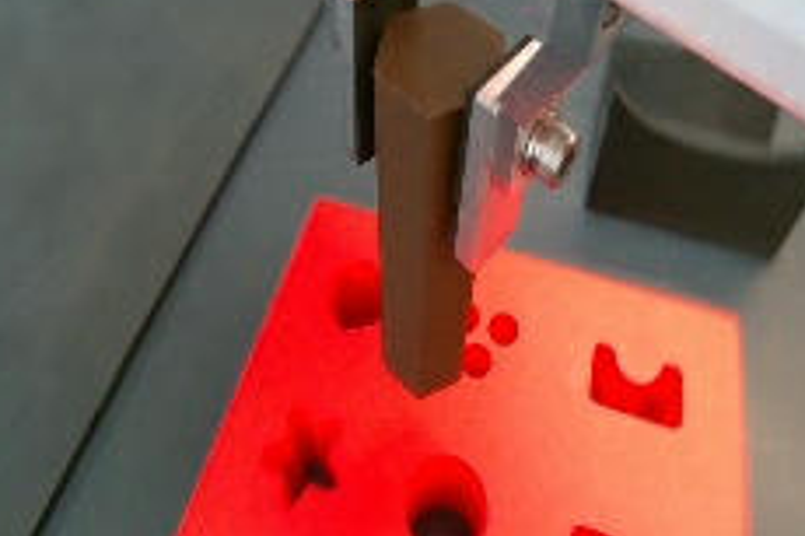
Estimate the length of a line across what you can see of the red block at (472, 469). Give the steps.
Actual span ≈ 23.9 cm
Edge pixels: (208, 469), (747, 469)
Span in the image = 747 − 208 = 539 px
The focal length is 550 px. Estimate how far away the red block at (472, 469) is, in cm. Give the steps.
Distance = focal length × actual span / span in the image = 550 × 23.9 / 539 = 24.4 cm
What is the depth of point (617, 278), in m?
0.347
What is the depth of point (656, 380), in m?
0.261
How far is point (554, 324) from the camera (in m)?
0.275
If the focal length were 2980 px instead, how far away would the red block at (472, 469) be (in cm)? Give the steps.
Distance = focal length × actual span / span in the image = 2980 × 23.9 / 539 = 132.1 cm
